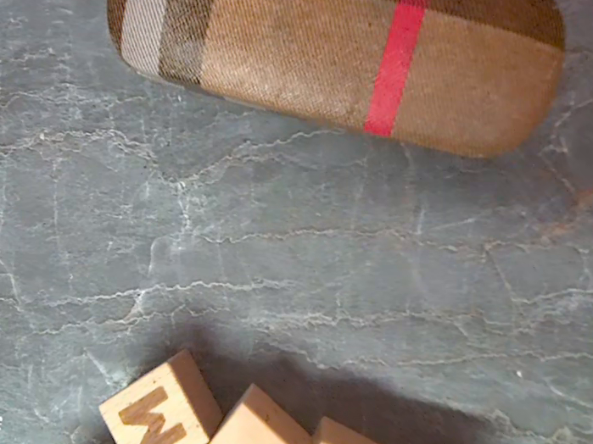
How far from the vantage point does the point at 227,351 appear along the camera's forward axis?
22.6 cm

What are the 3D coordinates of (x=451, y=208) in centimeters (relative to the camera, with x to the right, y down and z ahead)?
(5.9, -0.5, 22.5)

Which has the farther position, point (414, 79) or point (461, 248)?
point (461, 248)

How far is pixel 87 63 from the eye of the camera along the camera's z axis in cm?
23.5

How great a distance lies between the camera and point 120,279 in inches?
9.03

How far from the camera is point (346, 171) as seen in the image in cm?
22.8

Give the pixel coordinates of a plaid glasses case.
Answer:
[332, 26]

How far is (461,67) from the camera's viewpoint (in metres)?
0.191

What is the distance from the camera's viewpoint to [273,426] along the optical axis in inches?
7.77

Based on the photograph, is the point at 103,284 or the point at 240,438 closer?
the point at 240,438

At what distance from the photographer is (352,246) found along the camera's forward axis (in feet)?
0.741

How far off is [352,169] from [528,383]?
3.95 inches

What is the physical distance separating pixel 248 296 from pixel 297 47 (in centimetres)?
9.1

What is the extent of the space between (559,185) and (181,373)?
156mm

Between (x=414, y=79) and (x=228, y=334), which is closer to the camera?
(x=414, y=79)

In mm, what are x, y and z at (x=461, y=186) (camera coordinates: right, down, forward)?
(63, -12, 225)

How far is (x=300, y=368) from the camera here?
224 mm

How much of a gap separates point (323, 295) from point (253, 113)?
0.073 meters
